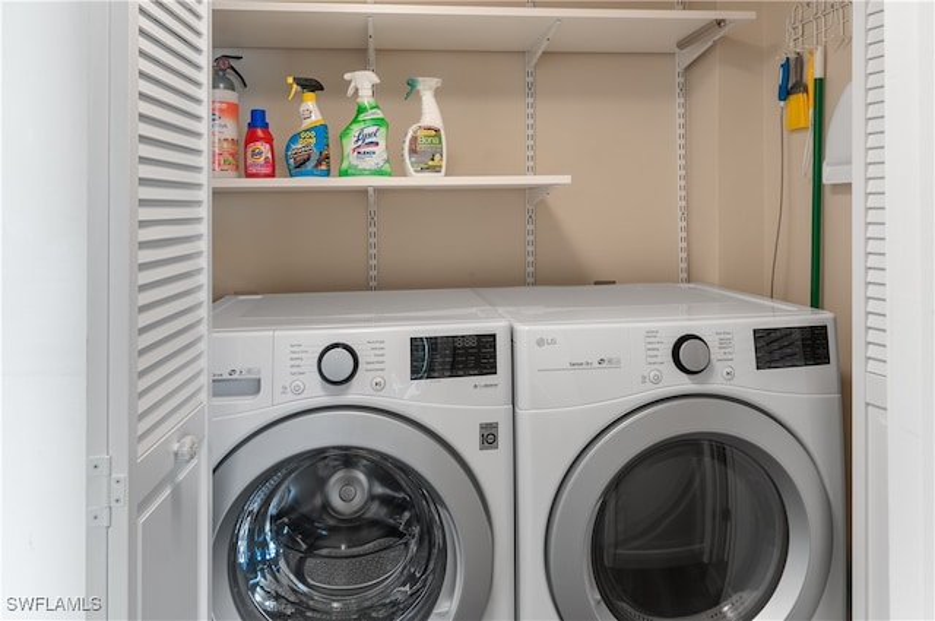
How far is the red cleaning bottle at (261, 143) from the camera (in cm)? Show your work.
Endpoints: (259, 108), (259, 177)
Actual size ≈ 18.6 cm
Size in the image = 177 - 108 = 69 px
Focal length ≈ 760 px
Distance = focal length · actual size / size in the image = 760 · 18.6 / 69 = 204.9 cm
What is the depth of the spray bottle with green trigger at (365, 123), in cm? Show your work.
Endpoints: (364, 69), (364, 176)
Actual size ≈ 27.5 cm
Size in the image = 176 - 69 = 107 px
Distance = focal length · actual size / size in the image = 760 · 27.5 / 107 = 195.3 cm
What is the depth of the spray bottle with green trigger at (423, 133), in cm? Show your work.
Endpoints: (425, 76), (425, 176)
Actual size ≈ 26.2 cm
Size in the image = 176 - 76 = 100 px
Distance = focal length · actual size / size in the image = 760 · 26.2 / 100 = 199.1 cm
